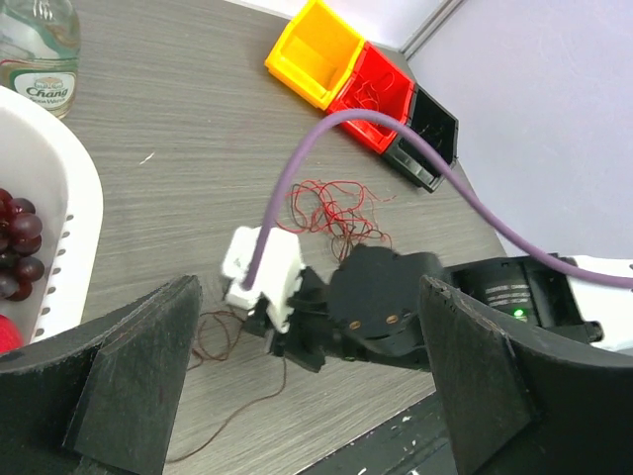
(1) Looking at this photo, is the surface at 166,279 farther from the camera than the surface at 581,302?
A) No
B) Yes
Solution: B
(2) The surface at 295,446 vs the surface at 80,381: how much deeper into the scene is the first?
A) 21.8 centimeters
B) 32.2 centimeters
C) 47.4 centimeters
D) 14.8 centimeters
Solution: B
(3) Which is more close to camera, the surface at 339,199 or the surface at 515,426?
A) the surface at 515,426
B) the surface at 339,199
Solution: A
